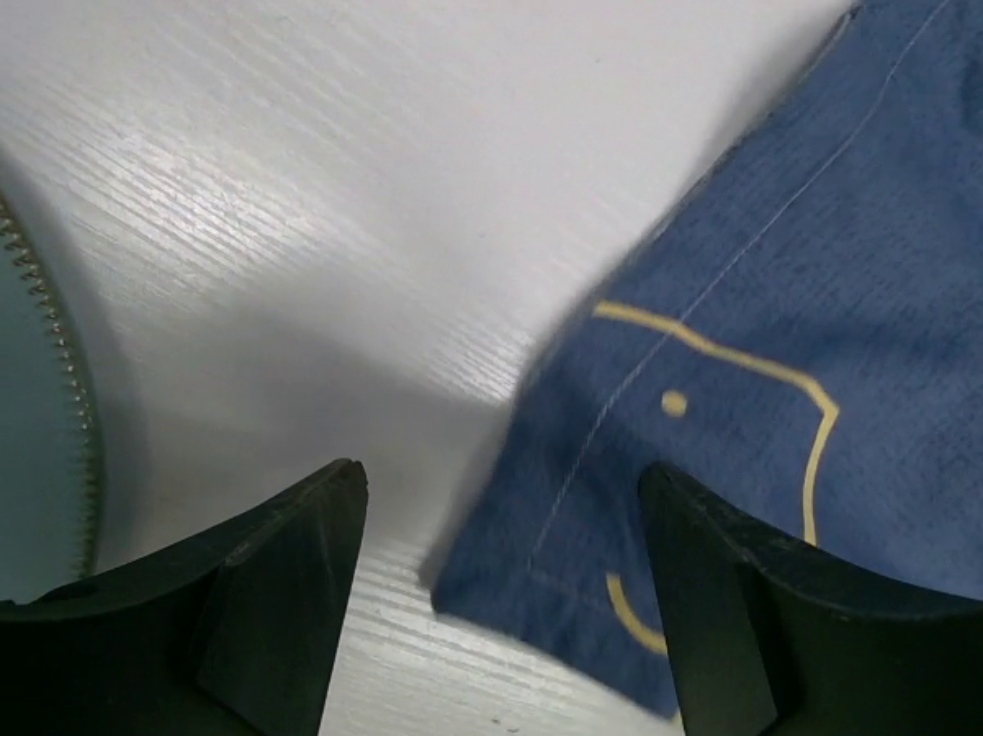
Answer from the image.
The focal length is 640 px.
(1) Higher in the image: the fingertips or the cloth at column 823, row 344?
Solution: the cloth at column 823, row 344
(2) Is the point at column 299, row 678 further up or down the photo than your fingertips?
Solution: down
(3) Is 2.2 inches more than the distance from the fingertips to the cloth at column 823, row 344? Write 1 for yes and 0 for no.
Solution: 0
